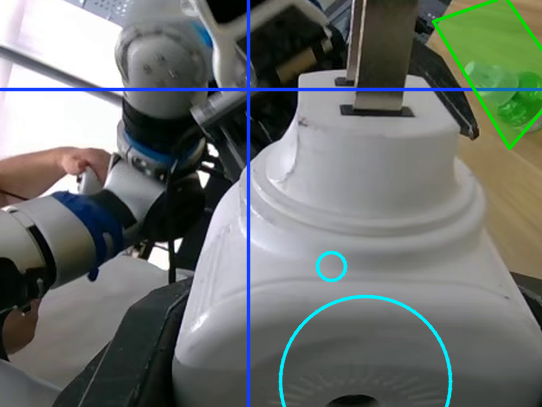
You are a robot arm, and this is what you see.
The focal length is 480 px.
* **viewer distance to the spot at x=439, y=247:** 6.4 cm
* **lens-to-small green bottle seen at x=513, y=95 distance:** 39.1 cm
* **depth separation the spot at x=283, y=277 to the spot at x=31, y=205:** 27.9 cm
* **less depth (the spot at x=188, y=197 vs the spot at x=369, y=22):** The spot at x=369, y=22
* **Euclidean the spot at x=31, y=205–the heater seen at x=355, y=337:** 33.2 cm
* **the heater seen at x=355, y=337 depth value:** 6.2 cm
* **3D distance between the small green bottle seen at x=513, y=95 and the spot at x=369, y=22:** 38.2 cm
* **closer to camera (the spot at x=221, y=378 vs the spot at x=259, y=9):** The spot at x=221, y=378
